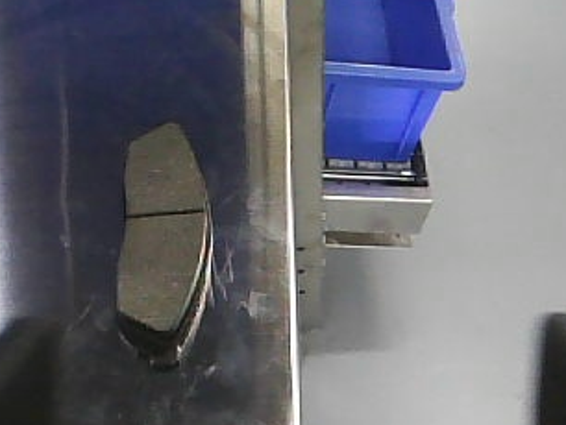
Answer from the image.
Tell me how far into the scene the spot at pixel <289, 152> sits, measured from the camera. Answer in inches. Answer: About 15.9 inches.
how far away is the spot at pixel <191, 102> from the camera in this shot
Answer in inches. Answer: About 16.8 inches.
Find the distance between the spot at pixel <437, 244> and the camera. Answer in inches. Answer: About 52.6 inches.
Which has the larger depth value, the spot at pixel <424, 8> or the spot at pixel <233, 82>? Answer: The spot at pixel <424, 8>.
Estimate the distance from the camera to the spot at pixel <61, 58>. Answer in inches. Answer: About 17.7 inches.
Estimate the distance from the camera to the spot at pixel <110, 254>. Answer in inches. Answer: About 15.0 inches.
